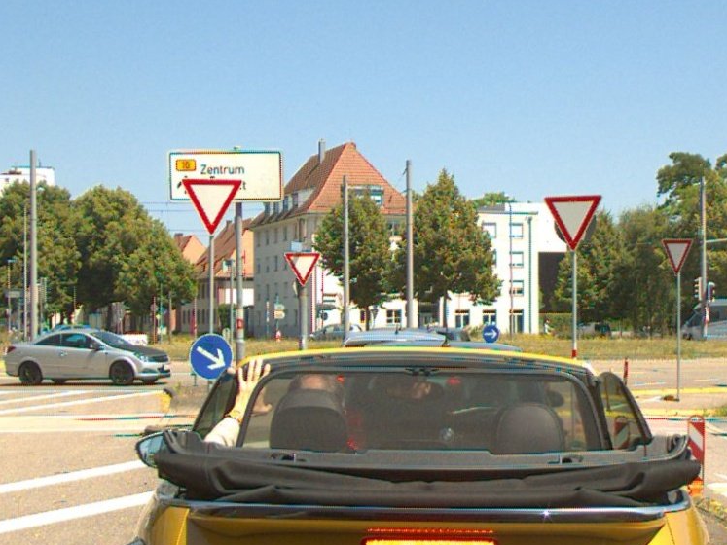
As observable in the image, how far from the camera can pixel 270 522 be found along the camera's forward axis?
3.36 m

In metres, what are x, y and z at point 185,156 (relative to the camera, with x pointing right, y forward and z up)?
(-2.85, 25.50, 1.77)

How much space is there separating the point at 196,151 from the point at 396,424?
21302 mm

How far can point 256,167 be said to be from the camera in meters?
25.6

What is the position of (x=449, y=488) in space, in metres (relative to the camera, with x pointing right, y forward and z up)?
(0.20, 3.60, -0.47)

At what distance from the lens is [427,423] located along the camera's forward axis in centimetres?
460

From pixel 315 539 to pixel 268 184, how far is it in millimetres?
22323

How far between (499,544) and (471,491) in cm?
31

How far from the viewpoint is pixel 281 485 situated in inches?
144

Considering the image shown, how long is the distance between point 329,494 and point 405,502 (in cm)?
18

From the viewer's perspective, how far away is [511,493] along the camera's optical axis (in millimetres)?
3610

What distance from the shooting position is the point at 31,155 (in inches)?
2801

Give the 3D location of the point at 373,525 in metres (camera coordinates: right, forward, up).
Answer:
(0.02, 3.31, -0.51)

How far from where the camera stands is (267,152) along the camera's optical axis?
25.7 metres

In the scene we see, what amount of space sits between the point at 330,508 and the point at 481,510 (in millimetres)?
346

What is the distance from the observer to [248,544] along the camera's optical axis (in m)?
3.46

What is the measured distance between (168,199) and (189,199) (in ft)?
1.81

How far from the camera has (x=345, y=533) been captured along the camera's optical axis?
343cm
